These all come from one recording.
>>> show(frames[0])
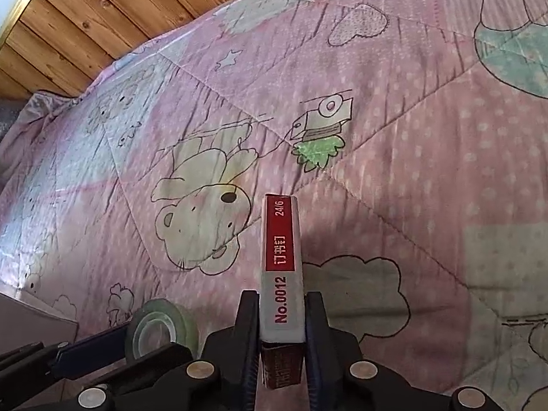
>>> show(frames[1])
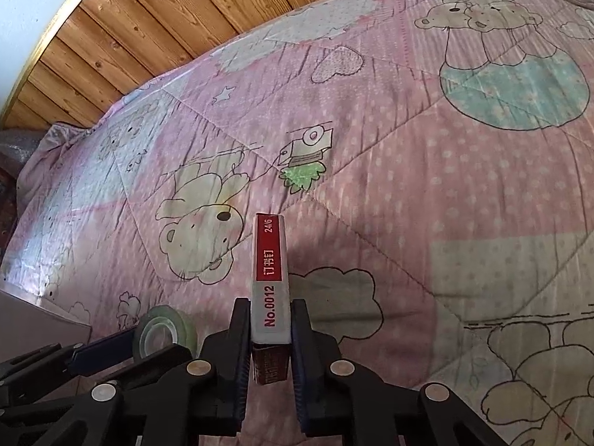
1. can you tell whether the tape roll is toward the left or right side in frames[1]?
left
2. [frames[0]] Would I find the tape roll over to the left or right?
left
